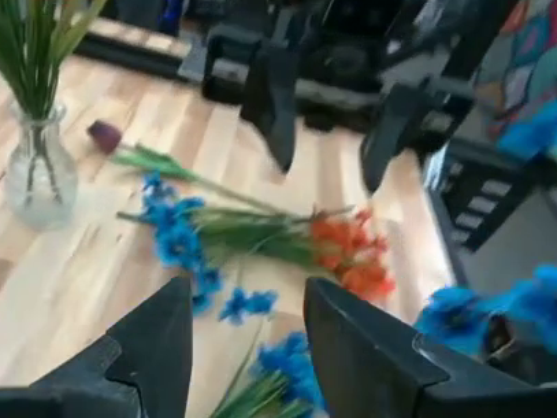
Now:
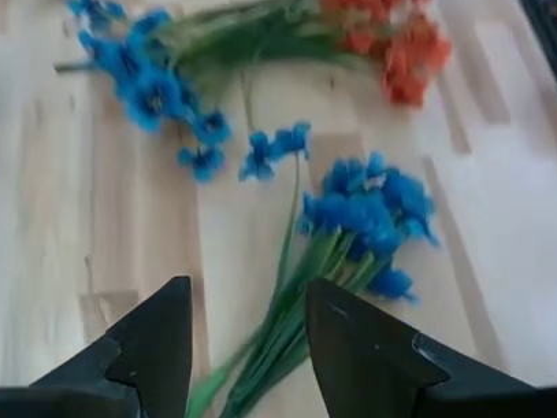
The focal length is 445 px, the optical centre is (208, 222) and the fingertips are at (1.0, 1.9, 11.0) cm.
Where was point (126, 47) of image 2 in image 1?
[171, 211]
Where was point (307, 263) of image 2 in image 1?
[247, 392]
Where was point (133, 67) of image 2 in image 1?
[172, 223]
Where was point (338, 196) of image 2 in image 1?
[284, 353]
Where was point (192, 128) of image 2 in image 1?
[196, 275]
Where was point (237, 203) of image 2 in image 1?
[211, 337]
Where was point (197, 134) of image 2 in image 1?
[198, 281]
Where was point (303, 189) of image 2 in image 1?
[260, 341]
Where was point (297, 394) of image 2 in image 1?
out of view
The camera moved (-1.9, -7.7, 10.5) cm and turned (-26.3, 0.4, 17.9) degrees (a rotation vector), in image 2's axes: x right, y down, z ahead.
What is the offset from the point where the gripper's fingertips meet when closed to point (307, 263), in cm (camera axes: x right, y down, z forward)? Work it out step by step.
Match in image 1: (247, 392)
Lens distortion: small
With the camera's turn undone = (247, 392) rotated by (26.3, -0.4, -17.9) degrees = (258, 165)
Shift in y = 165 - 263 = -98 px
Pixels from centre = 165 - 222 = -57 px
Depth = (focal length × move down - pixels from centre × move ahead) / shift = (445 × (-7.7) - (-57) × 10.5) / (-98) = (-3426.5 - (-598.5)) / (-98) = -2828 / (-98) = 28.9 cm
Right of the camera = (x - centre x) × depth / focal length = (307 - 208) × 28.9 / 445 = 6.4 cm
Down from the camera = (y - centre y) × depth / focal length = (263 - 222) × 28.9 / 445 = 2.7 cm
Offset = (right, down, depth) - fingertips = (6.4, 2.7, 28.9) - (1.0, 1.9, 11.0) = (5.4, 0.8, 17.9) cm
Between the fingers? no
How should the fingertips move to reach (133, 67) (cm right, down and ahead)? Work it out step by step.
Match in image 1: (172, 223)
Lens distortion: small
With the camera's turn undone = (172, 223) rotated by (26.3, -0.4, -17.9) degrees = (133, 21)
Shift in y = 21 - 67 = -46 px
Pixels from centre = 21 - 222 = -201 px
Depth = (focal length × move down - pixels from centre × move ahead) / shift = (445 × (-7.7) - (-201) × 10.5) / (-46) = (-3426.5 - (-2110.5)) / (-46) = -1316 / (-46) = 28.6 cm
Right of the camera = (x - centre x) × depth / focal length = (133 - 208) × 28.6 / 445 = -4.8 cm
Down from the camera = (y - centre y) × depth / focal length = (67 - 222) × 28.6 / 445 = -10.0 cm
Offset = (right, down, depth) - fingertips = (-4.8, -10.0, 28.6) - (1.0, 1.9, 11.0) = (-5.8, -11.9, 17.6) cm
Between the fingers? no
